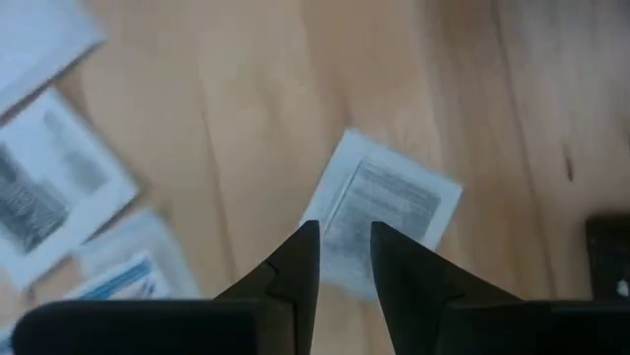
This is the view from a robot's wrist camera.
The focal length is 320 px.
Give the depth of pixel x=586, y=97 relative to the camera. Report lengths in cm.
12.7 cm
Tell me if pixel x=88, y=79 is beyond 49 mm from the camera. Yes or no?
Yes
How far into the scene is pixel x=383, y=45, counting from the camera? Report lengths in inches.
4.9 in
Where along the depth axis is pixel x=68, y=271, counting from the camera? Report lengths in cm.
11.9 cm
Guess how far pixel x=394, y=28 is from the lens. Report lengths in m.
0.125 m
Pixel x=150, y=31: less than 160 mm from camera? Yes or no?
Yes
